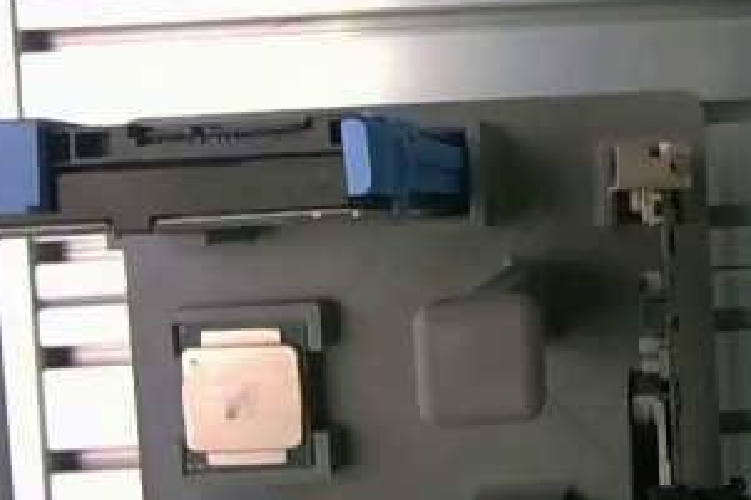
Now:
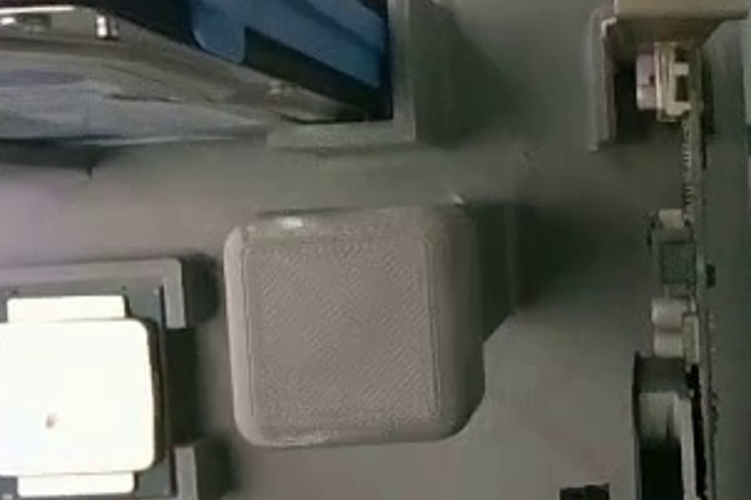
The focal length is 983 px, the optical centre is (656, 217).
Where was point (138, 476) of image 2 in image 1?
[289, 452]
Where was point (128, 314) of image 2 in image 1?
[282, 342]
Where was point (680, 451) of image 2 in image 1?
[657, 435]
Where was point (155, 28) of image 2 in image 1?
[379, 209]
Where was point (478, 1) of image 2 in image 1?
[521, 123]
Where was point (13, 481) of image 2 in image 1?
[204, 455]
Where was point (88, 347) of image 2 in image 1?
[256, 364]
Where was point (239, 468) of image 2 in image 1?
[355, 447]
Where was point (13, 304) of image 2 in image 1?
[204, 335]
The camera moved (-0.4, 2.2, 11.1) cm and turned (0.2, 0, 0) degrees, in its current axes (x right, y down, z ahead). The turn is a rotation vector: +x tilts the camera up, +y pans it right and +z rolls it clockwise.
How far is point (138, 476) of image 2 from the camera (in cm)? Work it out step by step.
In image 1: (289, 452)
Lens distortion: small
Without the rotation = (289, 452) rotated by (-0.2, 0, 0) degrees = (289, 456)
Disparity in x = 289 − 138 = 151 px
Pixels from centre = 289 − 656 = -367 px
Depth = (focal length × move right − pixels from centre × move ahead) ÷ disparity = (983 × (-0.4) − (-367) × 11.1) ÷ 151 = (-393.2 − (-4073.7)) ÷ 151 = 3680.5 ÷ 151 = 24.4 cm
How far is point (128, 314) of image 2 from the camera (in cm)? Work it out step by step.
In image 1: (282, 342)
Lens distortion: small
Without the rotation = (282, 342) rotated by (-0.2, 0, 0) degrees = (282, 345)
Disparity in x = 282 − 128 = 154 px
Pixels from centre = 282 − 656 = -374 px
Depth = (focal length × move right − pixels from centre × move ahead) ÷ disparity = (983 × (-0.4) − (-374) × 11.1) ÷ 154 = (-393.2 − (-4151.4)) ÷ 154 = 3758.2 ÷ 154 = 24.4 cm
